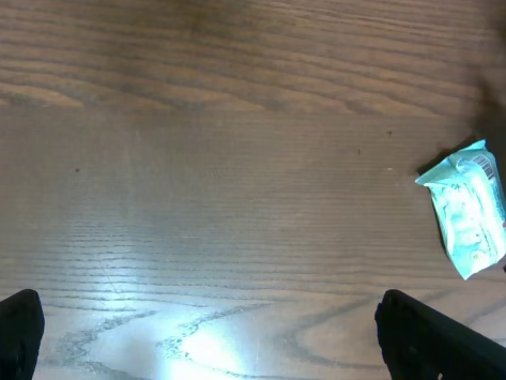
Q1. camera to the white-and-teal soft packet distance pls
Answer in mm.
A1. 329

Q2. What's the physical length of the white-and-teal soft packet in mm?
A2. 118

